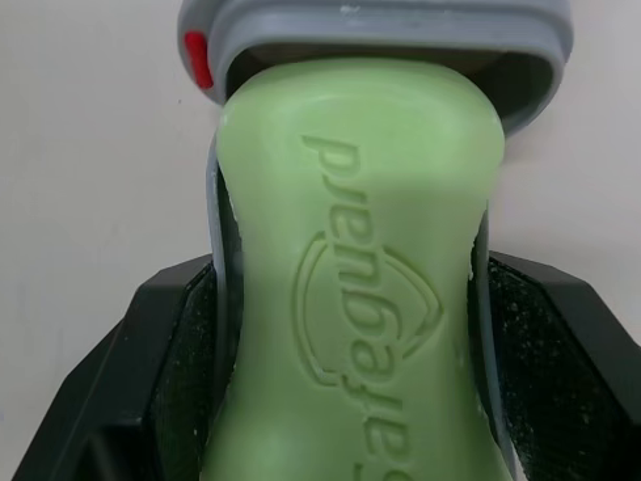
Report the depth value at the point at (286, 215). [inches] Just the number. 2.9
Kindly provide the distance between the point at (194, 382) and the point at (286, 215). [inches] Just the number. 1.1
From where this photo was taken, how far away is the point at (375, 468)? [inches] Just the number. 2.8
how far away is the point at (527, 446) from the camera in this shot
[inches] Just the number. 3.1
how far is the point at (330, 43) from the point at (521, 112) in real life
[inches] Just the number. 1.4
